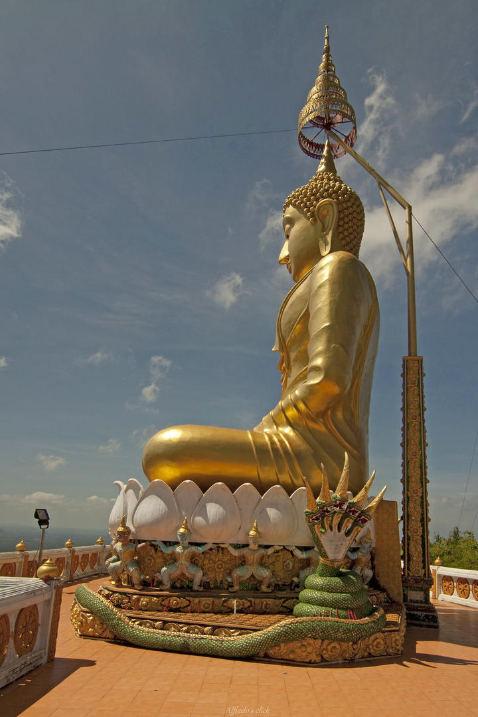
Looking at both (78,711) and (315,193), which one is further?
(315,193)

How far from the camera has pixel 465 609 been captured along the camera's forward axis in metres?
9.76

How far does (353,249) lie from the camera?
9883 mm

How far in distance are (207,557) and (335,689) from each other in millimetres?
2396

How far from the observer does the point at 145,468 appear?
24.3 ft

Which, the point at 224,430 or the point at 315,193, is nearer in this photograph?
the point at 224,430

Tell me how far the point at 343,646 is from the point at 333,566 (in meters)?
0.83

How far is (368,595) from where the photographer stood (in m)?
6.33

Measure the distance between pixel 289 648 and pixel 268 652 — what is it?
0.74 feet

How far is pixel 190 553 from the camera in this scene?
251 inches

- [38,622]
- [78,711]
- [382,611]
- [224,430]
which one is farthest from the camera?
[224,430]

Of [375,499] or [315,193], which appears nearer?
[375,499]

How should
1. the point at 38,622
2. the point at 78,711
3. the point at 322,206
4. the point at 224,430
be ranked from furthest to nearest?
the point at 322,206 > the point at 224,430 > the point at 38,622 > the point at 78,711

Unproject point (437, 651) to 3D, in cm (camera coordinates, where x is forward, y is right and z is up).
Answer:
(611, 249, -367)

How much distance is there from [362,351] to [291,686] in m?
5.47

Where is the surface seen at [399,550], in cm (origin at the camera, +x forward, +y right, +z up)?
(773, 255, -303)

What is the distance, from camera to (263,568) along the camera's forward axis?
640 centimetres

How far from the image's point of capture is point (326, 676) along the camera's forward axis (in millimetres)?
4852

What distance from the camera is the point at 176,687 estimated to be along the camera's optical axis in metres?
4.46

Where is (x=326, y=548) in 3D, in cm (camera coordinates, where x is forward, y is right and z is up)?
(582, 105, -226)

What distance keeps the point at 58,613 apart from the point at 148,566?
1.57 m

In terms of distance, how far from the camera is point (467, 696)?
452 centimetres

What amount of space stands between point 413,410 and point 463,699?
4828 mm
